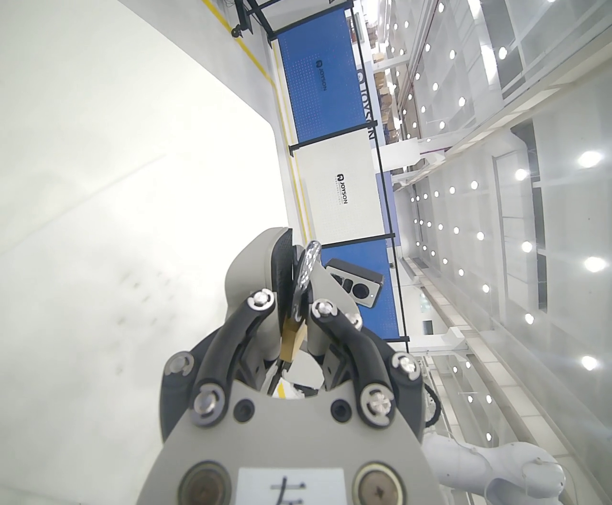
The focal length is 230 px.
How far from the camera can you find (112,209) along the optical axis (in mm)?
200

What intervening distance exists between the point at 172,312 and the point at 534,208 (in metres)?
8.116

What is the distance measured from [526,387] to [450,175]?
692.4 cm

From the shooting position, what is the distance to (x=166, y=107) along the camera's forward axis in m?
0.269

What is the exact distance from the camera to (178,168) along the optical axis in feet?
0.921

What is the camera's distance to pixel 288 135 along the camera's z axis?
286.6 centimetres

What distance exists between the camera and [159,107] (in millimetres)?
259

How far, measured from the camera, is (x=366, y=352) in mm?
101

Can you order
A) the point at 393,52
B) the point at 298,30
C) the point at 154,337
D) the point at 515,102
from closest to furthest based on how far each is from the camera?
the point at 154,337 → the point at 298,30 → the point at 515,102 → the point at 393,52

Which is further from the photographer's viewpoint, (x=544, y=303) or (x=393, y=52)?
(x=393, y=52)

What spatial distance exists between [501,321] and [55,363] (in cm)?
938.1

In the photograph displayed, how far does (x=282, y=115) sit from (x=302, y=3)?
111.0cm

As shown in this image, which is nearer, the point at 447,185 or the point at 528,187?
the point at 528,187

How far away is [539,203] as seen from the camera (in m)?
5.269

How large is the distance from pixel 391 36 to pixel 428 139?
12.911 ft

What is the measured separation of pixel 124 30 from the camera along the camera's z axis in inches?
8.45

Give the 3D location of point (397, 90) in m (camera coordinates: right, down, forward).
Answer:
(3.737, -6.043, 8.266)

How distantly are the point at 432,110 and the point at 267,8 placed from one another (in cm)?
755.7

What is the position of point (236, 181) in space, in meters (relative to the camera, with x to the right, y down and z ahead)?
(-0.110, -0.127, 0.412)

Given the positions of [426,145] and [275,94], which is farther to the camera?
[426,145]

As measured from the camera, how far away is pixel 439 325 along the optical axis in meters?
7.510

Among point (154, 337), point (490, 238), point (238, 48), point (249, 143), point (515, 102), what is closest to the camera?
point (154, 337)

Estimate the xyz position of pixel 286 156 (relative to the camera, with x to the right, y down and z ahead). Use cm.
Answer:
(-13.9, -116.6, 277.5)
